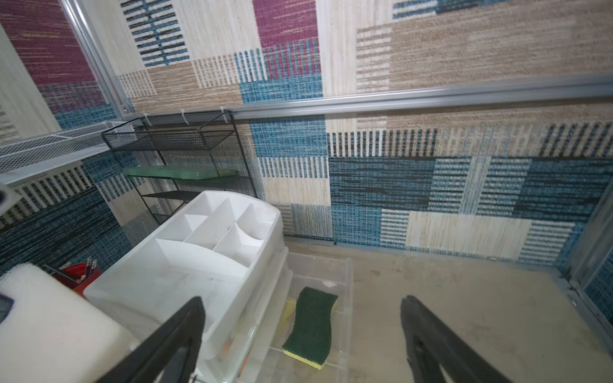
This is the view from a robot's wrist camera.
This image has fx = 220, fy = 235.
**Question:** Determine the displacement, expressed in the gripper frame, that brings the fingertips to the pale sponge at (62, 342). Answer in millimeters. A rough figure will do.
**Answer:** Left by 166mm; down by 66mm; forward by 25mm.

